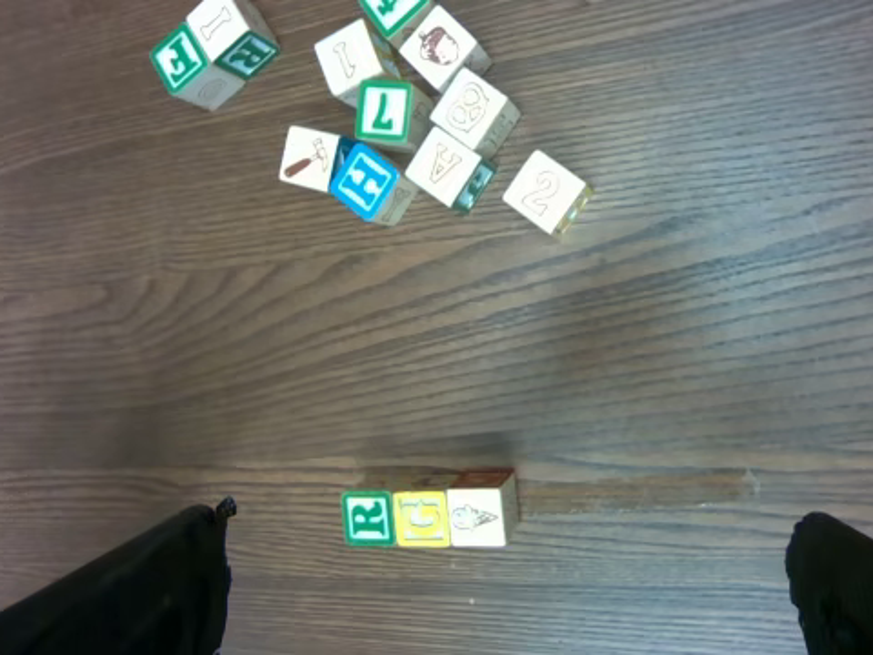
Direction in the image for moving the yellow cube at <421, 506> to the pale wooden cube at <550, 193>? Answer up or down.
Up.
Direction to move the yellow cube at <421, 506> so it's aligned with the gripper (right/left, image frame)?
Right.
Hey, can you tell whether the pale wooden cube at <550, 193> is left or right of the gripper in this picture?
Right.
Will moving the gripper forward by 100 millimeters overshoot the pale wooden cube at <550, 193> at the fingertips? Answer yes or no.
No.
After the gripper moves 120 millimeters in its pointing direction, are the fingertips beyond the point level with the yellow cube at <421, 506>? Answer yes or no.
No.
